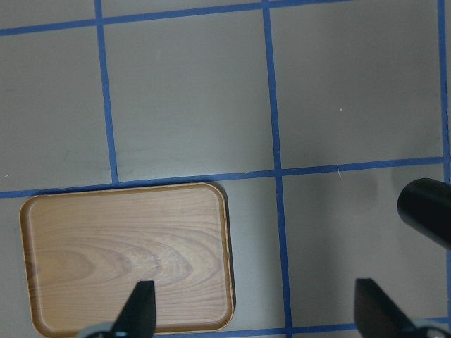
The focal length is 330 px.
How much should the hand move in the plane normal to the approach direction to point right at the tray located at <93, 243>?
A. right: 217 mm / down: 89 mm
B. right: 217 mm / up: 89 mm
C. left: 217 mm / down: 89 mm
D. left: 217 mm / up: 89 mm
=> C
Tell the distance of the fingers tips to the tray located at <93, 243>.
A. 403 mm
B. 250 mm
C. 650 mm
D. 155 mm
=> A
